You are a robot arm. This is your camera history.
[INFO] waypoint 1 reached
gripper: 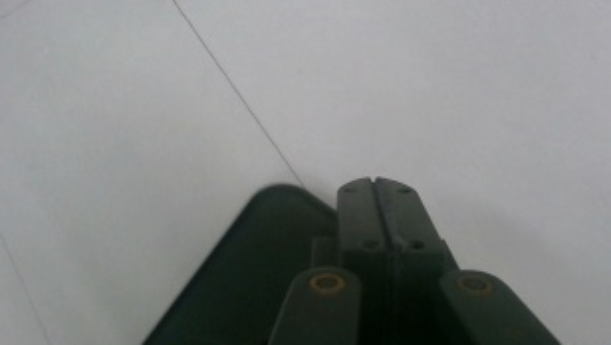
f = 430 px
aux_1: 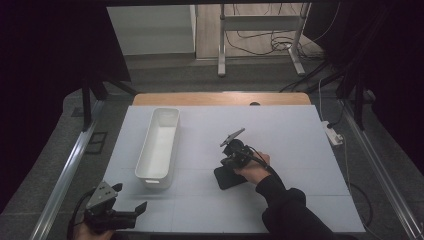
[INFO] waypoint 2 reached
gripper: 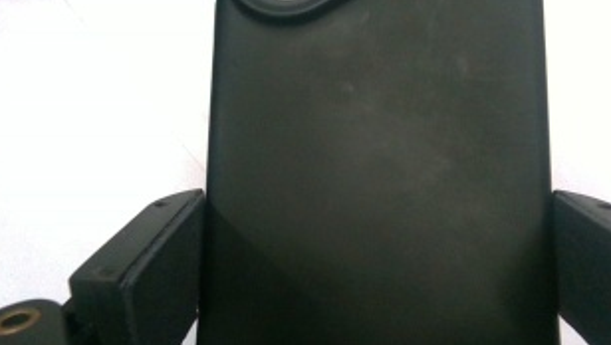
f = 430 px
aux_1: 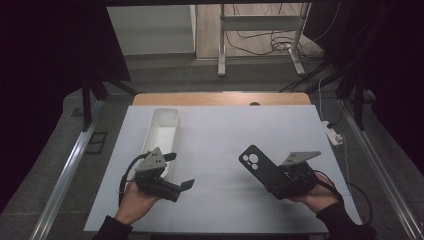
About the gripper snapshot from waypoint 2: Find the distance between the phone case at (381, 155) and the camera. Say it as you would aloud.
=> three inches
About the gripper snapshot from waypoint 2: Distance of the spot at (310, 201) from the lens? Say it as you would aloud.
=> three inches
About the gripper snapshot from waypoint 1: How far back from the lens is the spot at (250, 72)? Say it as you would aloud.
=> six inches
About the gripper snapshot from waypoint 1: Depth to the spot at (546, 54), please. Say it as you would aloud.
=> five inches
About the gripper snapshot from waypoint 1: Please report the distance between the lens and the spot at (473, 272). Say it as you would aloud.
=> three inches
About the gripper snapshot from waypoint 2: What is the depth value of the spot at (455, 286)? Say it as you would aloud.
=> three inches
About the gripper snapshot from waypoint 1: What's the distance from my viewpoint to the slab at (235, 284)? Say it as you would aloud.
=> four inches
